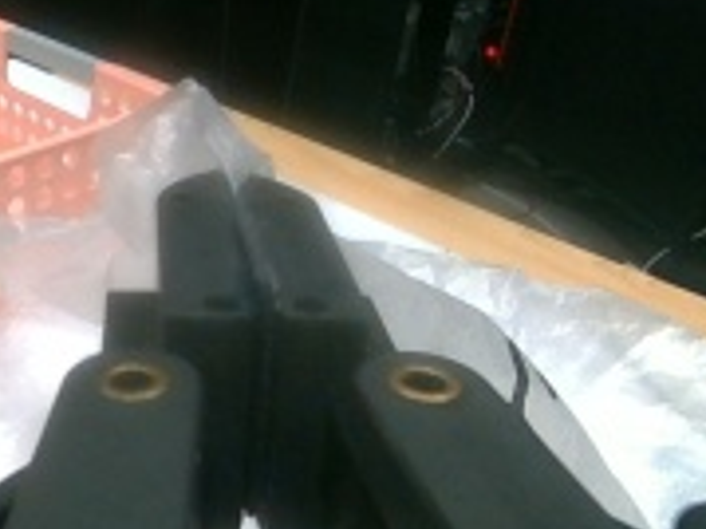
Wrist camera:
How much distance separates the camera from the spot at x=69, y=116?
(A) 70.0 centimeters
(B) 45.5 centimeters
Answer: B
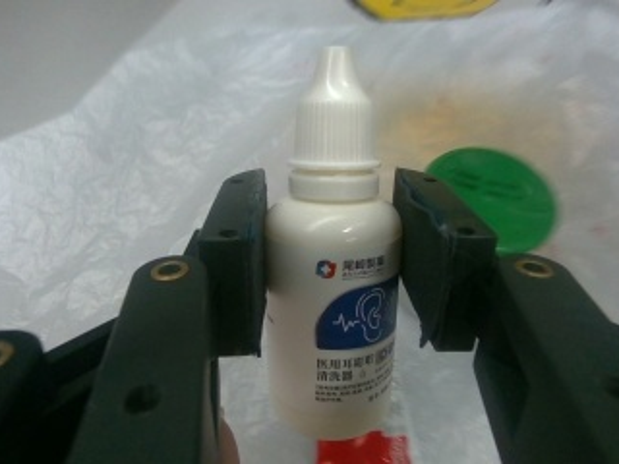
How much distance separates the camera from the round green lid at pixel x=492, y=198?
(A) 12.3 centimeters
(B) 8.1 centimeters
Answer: A
